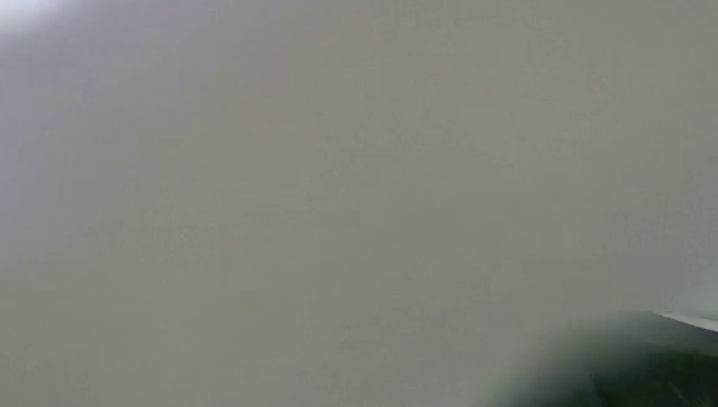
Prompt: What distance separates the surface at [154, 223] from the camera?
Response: I'd estimate 204 mm.

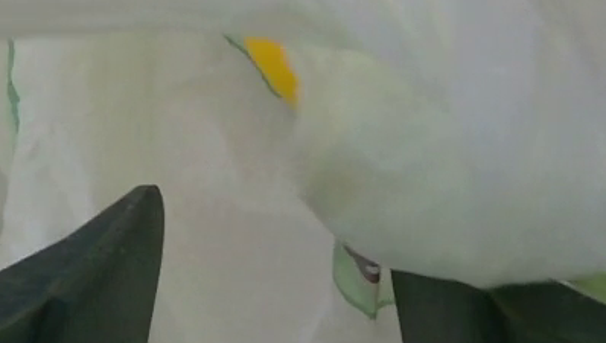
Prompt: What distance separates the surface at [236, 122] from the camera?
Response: I'd estimate 190 mm.

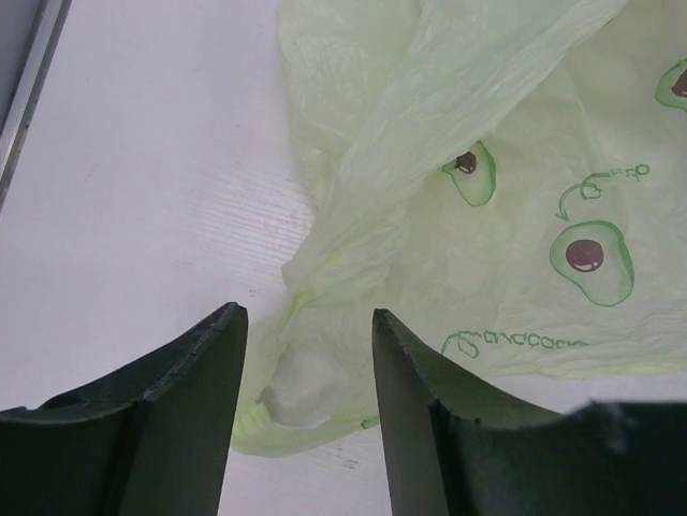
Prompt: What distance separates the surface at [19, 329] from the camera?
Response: I'd estimate 313 mm.

